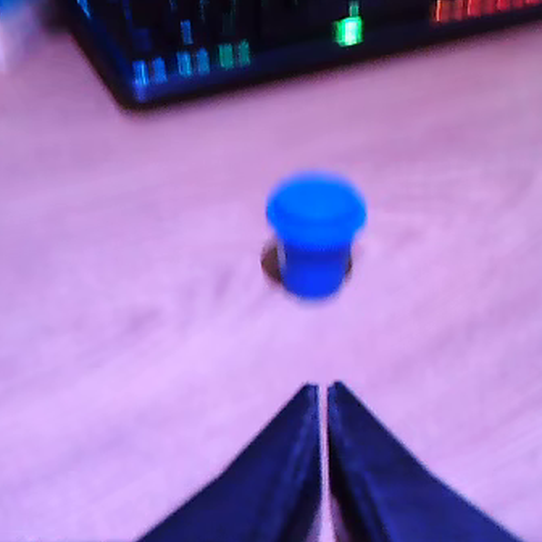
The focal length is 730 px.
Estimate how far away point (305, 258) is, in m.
0.262
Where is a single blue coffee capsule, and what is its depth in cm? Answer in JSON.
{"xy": [315, 231], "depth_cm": 25.2}
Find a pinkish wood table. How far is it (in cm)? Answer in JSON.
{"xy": [15, 305], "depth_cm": 27.6}
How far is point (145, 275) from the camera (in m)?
0.290
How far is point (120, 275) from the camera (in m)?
0.290
